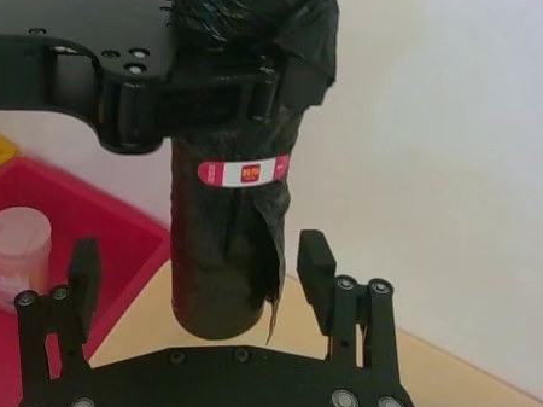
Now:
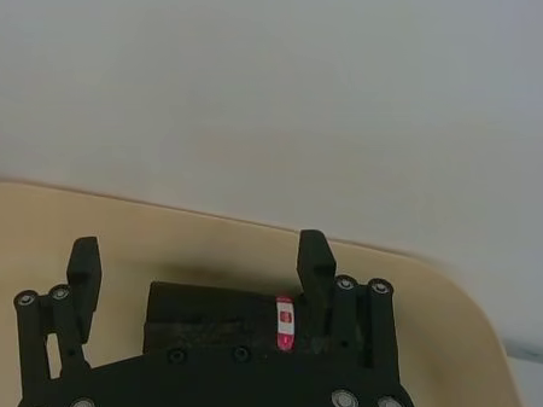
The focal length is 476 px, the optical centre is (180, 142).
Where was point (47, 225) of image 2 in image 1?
hidden
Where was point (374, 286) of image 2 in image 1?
on the gripper
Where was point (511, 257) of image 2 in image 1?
out of view
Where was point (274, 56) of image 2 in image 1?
[501, 217]
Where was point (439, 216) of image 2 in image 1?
out of view
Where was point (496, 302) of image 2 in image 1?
out of view
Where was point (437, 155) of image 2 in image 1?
out of view
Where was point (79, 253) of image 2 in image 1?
on the gripper
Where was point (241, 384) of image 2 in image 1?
on the gripper
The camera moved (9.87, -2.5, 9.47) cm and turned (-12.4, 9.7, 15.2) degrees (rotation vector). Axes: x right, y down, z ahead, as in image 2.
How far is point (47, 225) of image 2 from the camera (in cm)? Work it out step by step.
Same point in image 1: hidden, so can't triangulate
Estimated depth ≈ 32.3 cm
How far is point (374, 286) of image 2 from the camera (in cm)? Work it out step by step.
Same point in image 1: it moves with the camera, so can't triangulate
Estimated depth ≈ 14.6 cm
